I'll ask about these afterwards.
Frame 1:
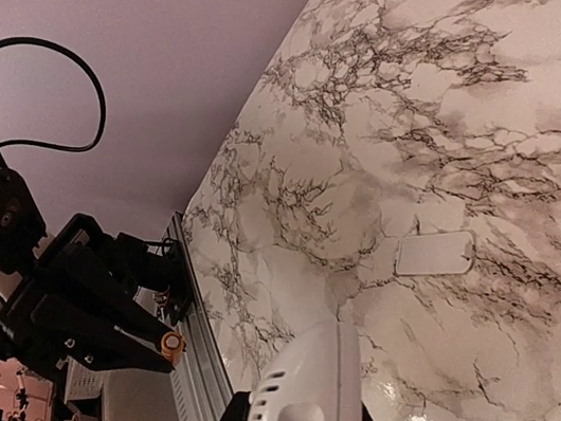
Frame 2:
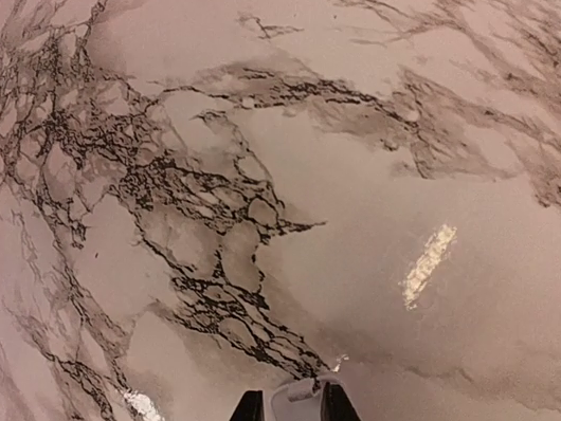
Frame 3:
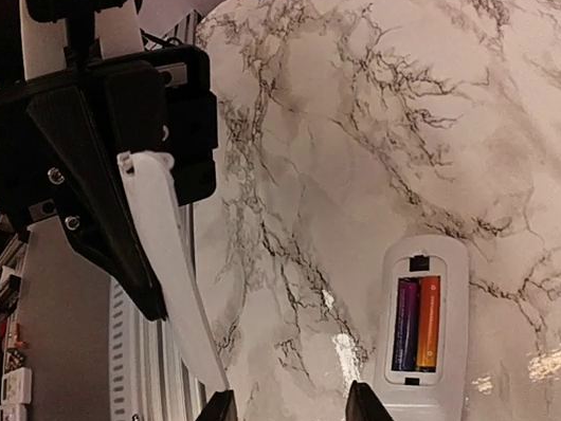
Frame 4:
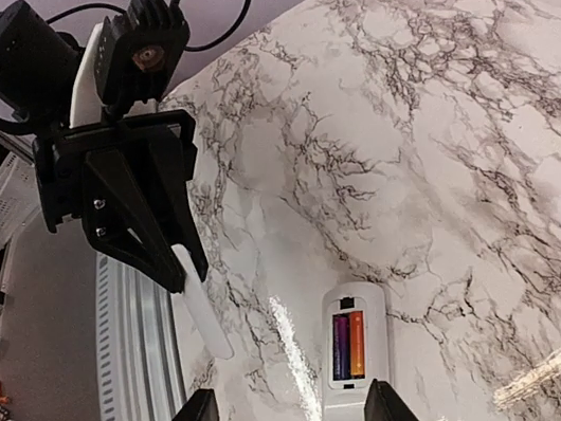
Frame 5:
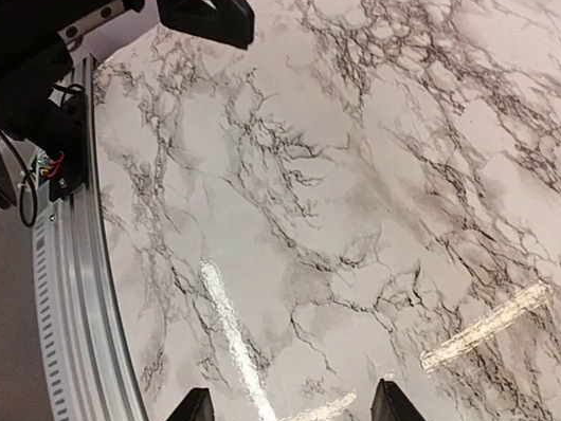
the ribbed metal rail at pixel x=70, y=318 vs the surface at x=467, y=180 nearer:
The surface at x=467, y=180
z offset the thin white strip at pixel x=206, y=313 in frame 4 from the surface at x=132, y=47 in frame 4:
0.035 m
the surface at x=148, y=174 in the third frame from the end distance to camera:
0.075 m
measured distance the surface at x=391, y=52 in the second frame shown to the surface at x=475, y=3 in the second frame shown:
0.054 m
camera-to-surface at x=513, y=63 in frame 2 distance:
0.122 m
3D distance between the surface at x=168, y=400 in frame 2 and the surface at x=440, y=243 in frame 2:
0.115 m
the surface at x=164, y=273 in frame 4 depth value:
0.166 m
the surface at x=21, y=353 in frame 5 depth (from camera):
0.339 m
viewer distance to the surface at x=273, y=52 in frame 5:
0.387 m
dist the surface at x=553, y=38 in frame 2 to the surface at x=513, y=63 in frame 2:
0.030 m
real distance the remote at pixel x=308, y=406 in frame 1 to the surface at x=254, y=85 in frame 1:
0.762 m
